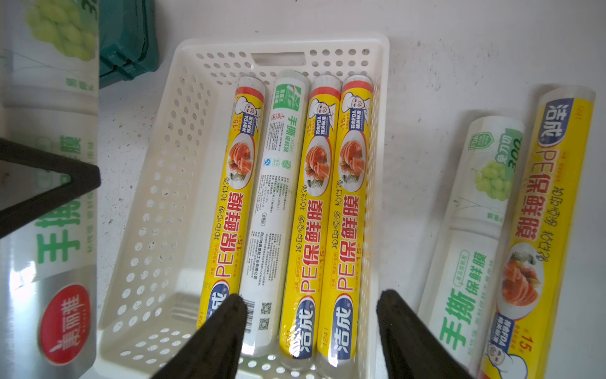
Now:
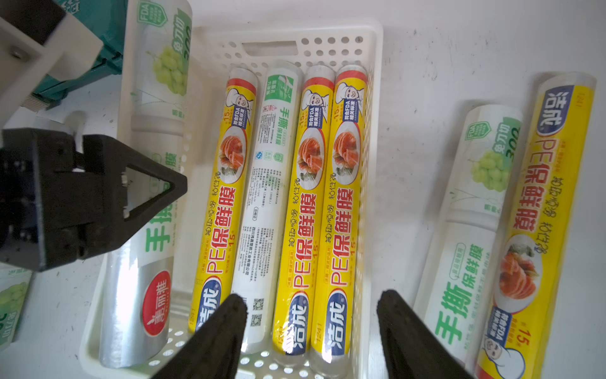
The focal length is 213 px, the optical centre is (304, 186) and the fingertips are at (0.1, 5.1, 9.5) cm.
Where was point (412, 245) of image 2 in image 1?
[416, 252]
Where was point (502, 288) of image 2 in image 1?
[504, 295]
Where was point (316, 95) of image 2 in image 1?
[323, 104]
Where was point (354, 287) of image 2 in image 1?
[360, 292]
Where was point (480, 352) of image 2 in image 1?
[484, 358]
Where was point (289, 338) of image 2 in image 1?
[296, 341]
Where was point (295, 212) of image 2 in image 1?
[302, 218]
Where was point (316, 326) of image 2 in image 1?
[322, 330]
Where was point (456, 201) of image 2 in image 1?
[460, 210]
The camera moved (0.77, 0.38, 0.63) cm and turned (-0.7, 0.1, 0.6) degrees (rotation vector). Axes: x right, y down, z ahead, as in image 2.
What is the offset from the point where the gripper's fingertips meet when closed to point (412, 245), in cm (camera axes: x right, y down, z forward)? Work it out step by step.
Same point in image 1: (416, 252)
Lens distortion: small
Without the rotation = (416, 252) rotated by (0.7, -0.1, -0.6) degrees = (416, 248)
Parallax in x = 416 - 412 = 4 px, too small to triangulate
Depth by eye ≈ 24.3 cm
Right of the camera ≈ 12.3 cm
Down from the camera ≈ 6.3 cm
From the fingertips = (right, down, depth) - fingertips = (12.3, 6.3, 24.3) - (0.1, 5.1, 9.5) = (12.2, 1.2, 14.8) cm
Between the fingers? no
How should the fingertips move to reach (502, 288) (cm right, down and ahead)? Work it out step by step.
Same point in image 1: (504, 295)
Lens distortion: small
Without the rotation = (504, 295) rotated by (0.7, -0.1, -0.6) degrees = (503, 289)
Parallax in x = 503 - 502 = 1 px, too small to triangulate
Depth by eye ≈ 20.2 cm
Right of the camera ≈ 18.8 cm
Down from the camera ≈ 9.1 cm
From the fingertips = (right, down, depth) - fingertips = (18.8, 9.1, 20.2) - (0.1, 5.1, 9.5) = (18.7, 4.0, 10.7) cm
Between the fingers? no
